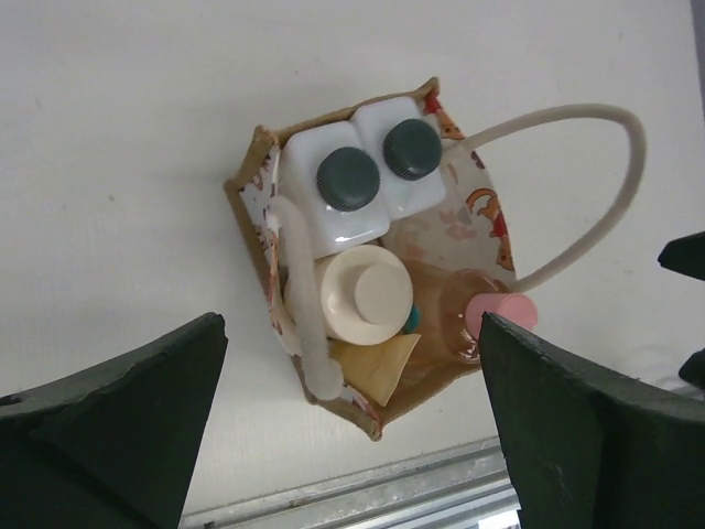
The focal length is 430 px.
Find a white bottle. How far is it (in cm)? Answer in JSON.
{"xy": [404, 148], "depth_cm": 25.9}
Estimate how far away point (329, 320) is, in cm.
28.6
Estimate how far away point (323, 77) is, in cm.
43.3
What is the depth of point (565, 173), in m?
0.544
